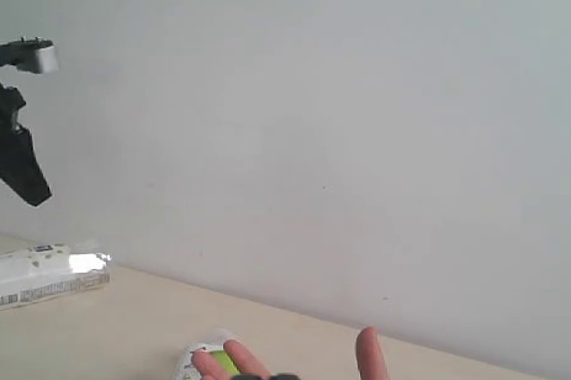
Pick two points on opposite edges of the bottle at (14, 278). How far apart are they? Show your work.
Physical size ≈ 6.1 cm
Edges: (9, 253), (20, 305)
Size in the image = √((20 − 9)² + (305 − 253)²) = 53 px
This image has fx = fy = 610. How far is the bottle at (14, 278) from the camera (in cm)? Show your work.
Depth = focal length × physical size ÷ size in the image = 610 × 6.1 ÷ 53 = 70.2 cm
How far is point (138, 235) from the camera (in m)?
0.822
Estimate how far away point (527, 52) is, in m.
0.570
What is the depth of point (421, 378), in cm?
64.0
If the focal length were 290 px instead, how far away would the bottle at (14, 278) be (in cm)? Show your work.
Depth = focal length × physical size ÷ size in the image = 290 × 6.1 ÷ 53 = 33.4 cm
